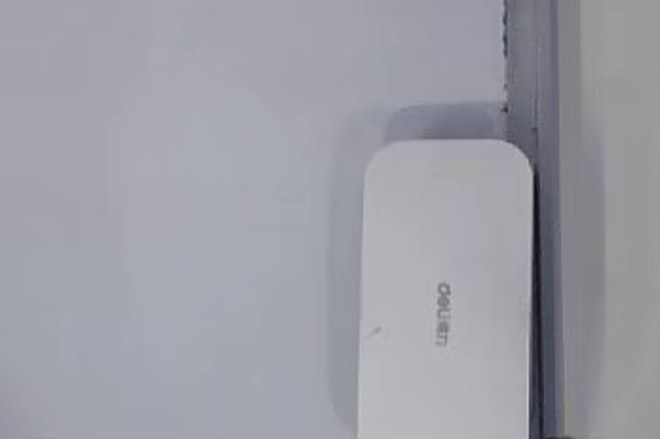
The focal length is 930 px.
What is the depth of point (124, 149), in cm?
39.8
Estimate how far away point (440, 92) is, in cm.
37.6
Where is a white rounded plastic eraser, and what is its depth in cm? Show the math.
Position in the image: (447, 208)
Opposite edges: (361, 316), (530, 319)
Apparent size = √((530 - 361)² + (319 - 316)²) = 169 px
True size ≈ 6.0 cm
Depth = focal length · true size / apparent size = 930 · 6.0 / 169 = 33.0 cm
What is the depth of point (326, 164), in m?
0.38
